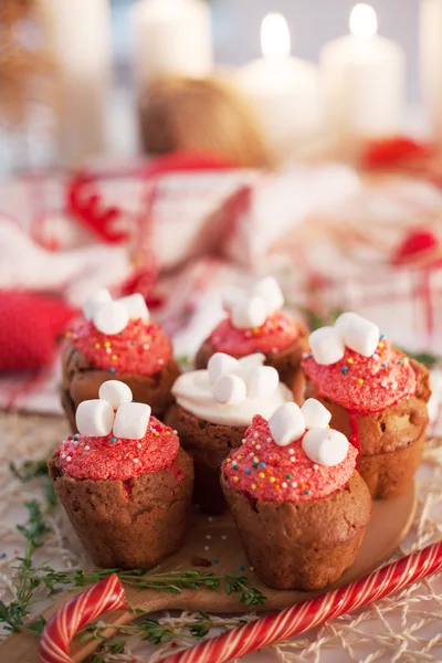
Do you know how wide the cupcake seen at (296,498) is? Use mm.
56 millimetres.

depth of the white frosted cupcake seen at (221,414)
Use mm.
544 millimetres.

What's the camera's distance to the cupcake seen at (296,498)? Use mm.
487 millimetres.

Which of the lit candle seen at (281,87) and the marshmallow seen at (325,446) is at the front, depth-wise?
The marshmallow.

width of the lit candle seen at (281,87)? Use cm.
7.1 centimetres.

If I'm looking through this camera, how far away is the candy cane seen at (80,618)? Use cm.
47.5 centimetres.

